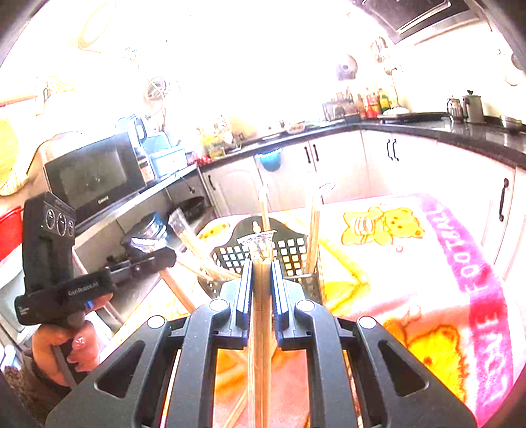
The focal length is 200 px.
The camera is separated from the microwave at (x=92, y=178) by 0.52 m.
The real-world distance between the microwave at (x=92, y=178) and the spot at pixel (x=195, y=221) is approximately 0.83 m.
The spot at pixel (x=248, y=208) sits 1.60 m from the camera.
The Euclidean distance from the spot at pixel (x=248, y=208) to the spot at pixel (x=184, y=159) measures 0.63 m.
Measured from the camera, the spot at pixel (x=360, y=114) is 1.50 m away.
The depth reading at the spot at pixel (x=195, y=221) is 1.33 m.
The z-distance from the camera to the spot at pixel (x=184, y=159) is 1.39 m.
